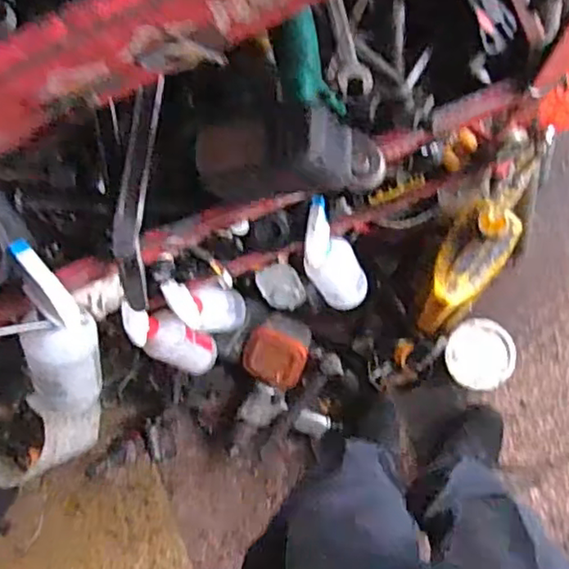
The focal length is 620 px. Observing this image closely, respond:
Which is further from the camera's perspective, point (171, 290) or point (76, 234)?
point (171, 290)

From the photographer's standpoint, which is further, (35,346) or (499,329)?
(499,329)

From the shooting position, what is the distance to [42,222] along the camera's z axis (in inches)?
24.49

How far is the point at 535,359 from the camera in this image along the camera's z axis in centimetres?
122.5

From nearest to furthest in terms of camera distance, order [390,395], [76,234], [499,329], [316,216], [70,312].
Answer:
[70,312] → [76,234] → [316,216] → [499,329] → [390,395]

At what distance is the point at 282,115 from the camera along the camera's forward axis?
1.466 ft

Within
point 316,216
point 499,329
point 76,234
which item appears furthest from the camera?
point 499,329

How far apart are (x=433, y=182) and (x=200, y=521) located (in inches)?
35.53

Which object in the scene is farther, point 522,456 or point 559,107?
point 522,456

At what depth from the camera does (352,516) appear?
25.16 inches

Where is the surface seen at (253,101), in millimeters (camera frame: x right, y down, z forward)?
(-24, -138, 471)

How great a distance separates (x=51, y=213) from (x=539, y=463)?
1.039 metres

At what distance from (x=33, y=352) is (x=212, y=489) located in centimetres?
82.0

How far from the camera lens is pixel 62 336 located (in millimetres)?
569

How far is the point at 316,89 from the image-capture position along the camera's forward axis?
46.8 cm

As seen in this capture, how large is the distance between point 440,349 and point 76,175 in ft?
2.507

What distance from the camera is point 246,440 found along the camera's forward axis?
49.94 inches

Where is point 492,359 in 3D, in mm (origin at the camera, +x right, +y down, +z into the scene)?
(377, 136, 1131)

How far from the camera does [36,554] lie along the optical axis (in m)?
1.404

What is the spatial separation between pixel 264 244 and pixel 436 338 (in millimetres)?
441

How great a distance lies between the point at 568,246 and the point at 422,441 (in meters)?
0.479

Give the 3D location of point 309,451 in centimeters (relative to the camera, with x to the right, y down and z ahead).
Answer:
(4.9, 34.1, 126.7)

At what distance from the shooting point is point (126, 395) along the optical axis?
4.328ft
